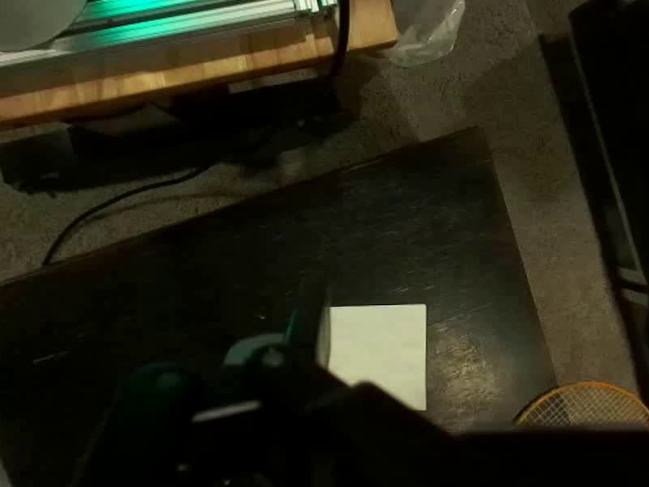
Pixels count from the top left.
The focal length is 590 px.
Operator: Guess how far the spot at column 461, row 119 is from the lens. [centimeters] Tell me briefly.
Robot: The spot at column 461, row 119 is at a depth of 125.7 cm.
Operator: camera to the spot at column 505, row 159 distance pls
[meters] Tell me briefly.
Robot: The spot at column 505, row 159 is at a depth of 1.270 m.
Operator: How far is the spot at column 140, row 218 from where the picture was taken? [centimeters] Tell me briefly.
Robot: The estimated depth of the spot at column 140, row 218 from the camera is 125.7 cm.
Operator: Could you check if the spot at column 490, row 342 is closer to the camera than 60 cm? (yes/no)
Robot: no
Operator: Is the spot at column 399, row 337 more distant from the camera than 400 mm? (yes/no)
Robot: yes
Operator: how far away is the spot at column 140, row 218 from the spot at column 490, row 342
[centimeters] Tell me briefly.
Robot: The spot at column 490, row 342 and the spot at column 140, row 218 are 75.4 cm apart.
